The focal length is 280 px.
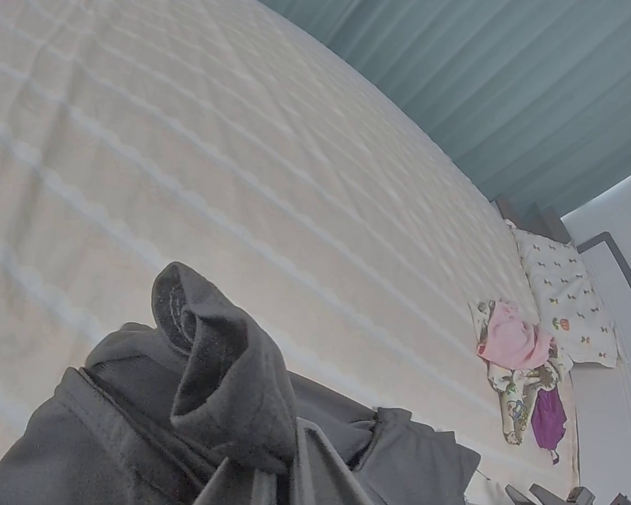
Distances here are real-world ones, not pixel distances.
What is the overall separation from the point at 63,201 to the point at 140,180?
0.246ft

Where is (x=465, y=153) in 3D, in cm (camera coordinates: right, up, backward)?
(83.4, 55.1, -143.9)

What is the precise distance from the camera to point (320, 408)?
0.218 metres

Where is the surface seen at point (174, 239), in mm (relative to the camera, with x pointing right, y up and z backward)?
(-123, 14, -228)

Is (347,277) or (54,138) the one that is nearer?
(54,138)

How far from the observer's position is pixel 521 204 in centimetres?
156.5

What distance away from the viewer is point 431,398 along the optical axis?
1.090 feet

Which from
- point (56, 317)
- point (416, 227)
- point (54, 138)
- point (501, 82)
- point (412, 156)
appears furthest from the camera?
point (501, 82)

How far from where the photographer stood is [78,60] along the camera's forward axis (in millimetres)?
251

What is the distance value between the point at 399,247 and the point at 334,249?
6.03 inches

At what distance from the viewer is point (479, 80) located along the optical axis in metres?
1.169

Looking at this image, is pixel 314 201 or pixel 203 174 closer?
pixel 203 174

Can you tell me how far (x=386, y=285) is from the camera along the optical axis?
382 mm

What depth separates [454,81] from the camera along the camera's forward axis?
1.207 metres

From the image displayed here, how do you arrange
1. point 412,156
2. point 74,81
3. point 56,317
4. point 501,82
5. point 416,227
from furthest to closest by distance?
point 501,82 > point 412,156 > point 416,227 > point 74,81 > point 56,317

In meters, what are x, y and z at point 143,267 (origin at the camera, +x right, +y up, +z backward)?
(-0.137, -0.010, -0.199)

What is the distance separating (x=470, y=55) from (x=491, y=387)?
1411 millimetres

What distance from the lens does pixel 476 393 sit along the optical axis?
0.405m

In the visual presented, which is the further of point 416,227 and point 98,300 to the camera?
point 416,227

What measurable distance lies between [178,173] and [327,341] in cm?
23.2

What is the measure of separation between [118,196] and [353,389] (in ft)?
0.960

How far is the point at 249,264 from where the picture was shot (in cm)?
26.3

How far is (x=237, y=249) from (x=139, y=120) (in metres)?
0.192
